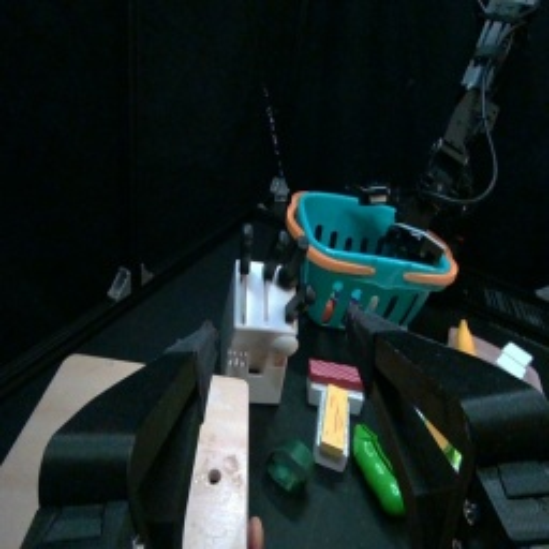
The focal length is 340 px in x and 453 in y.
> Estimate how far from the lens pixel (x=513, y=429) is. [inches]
2.8 in or so.
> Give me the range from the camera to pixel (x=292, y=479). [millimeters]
It's about 353 mm away.
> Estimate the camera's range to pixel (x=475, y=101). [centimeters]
Approximately 58.5 cm.
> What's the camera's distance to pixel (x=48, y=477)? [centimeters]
I'd estimate 6.8 cm.
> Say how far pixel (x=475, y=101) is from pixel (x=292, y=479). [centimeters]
Just about 56.3 cm.
